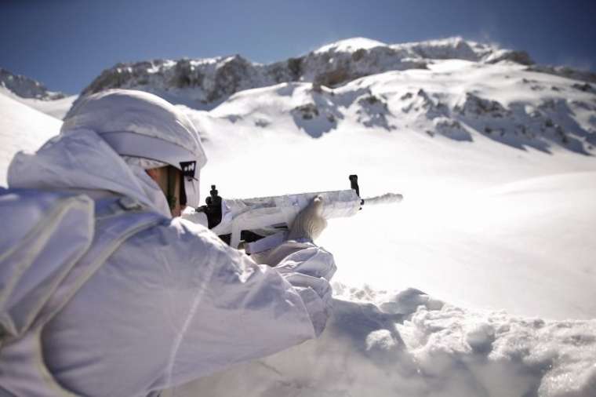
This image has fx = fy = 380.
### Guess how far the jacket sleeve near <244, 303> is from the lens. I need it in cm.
73.7 centimetres from the camera.

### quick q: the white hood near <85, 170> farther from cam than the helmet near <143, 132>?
nope

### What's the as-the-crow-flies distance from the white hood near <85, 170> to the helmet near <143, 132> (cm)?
The distance is about 16.6 centimetres.

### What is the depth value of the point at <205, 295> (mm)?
Maybe 691 millimetres.

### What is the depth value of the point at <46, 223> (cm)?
Roughly 55.4 centimetres.

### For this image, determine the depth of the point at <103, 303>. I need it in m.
0.618 metres, roughly.

